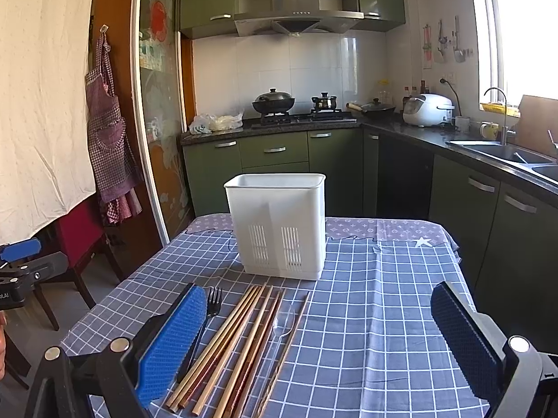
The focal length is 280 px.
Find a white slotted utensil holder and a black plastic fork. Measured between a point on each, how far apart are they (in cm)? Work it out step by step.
White slotted utensil holder: pixel (280, 224), depth ≈ 39.4 cm
Black plastic fork: pixel (213, 301), depth ≈ 38.6 cm
Offset across the image ≈ 15.8 cm
Depth offset = 39.4 − 38.6 = 0.8 cm
Distance = √(offset across the image² + depth offset²) = √(15.8² + 0.8²) = 15.8 cm
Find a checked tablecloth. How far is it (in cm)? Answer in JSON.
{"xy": [385, 341], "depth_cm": 30.5}
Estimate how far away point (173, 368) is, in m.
0.076
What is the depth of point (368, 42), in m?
2.147
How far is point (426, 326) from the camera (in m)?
0.318
